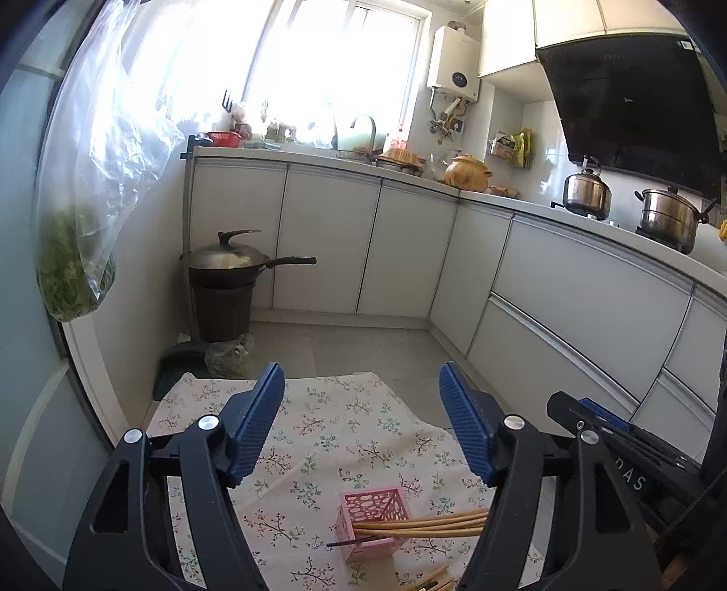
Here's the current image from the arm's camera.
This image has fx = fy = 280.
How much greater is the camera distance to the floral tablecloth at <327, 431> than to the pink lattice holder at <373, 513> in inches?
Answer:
7 inches
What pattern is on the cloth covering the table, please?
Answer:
Small flowers and leafy branches
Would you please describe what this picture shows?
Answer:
A robot's or hand-held device's dark gripper fingers reach over a cloth-covered table holding a pink container and wooden sticks, in a kitchen with white cabinets, pots and a bright window.
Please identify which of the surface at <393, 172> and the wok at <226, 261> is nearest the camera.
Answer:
The wok at <226, 261>
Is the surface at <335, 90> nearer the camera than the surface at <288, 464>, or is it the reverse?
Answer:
The surface at <288, 464>
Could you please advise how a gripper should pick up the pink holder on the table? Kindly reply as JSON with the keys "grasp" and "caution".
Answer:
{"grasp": "Close gently on two opposite sides of the holder, keeping clear of the sticks poking out of it", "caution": "Lift slowly and keep it steady so the sticks do not slide out"}
